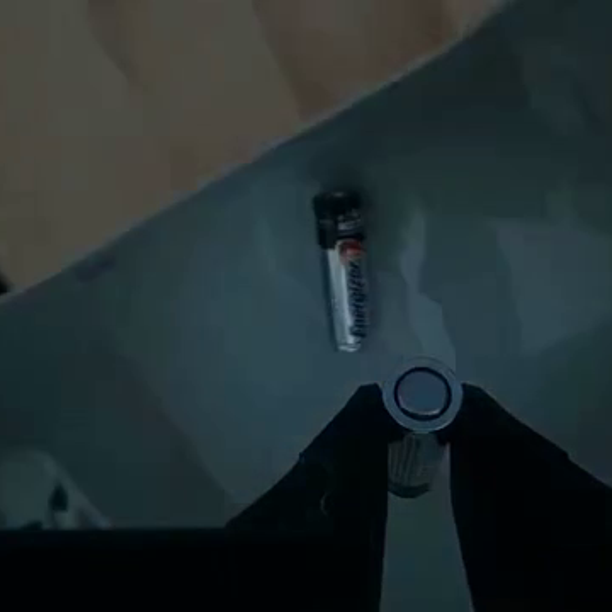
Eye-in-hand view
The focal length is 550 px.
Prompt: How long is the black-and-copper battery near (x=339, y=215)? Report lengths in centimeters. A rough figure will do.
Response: 5 centimeters end to end.

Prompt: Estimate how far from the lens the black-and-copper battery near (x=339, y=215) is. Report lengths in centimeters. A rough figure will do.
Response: 16 centimeters from the camera.

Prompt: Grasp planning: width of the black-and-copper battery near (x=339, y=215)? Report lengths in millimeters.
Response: I'd estimate 13 millimeters.

